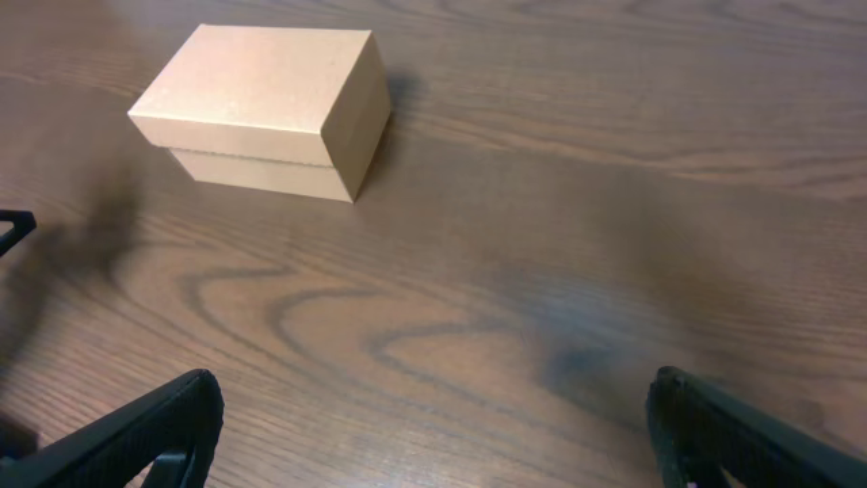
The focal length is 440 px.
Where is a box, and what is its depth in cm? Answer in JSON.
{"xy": [263, 106], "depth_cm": 37.0}
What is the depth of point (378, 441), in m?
0.321
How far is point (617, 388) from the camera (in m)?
0.317
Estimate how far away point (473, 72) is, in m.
0.509
